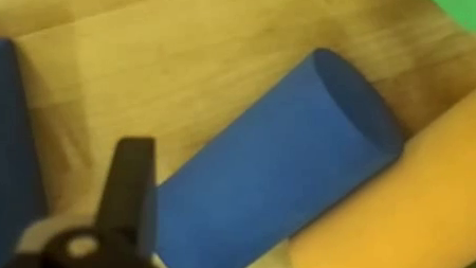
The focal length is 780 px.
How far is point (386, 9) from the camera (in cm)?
23.5
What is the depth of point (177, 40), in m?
0.256
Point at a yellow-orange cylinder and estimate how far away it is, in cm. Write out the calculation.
Pixel: (418, 216)
Endpoints: (393, 164), (465, 267)
Apparent size = √((465 − 393)² + (267 − 164)²) = 126 px
Actual size ≈ 3.4 cm
Distance from the camera = focal length × actual size ÷ apparent size = 780 × 3.4 ÷ 126 = 21.0 cm
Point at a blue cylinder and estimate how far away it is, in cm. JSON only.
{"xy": [269, 168], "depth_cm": 21.9}
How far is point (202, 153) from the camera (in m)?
0.233
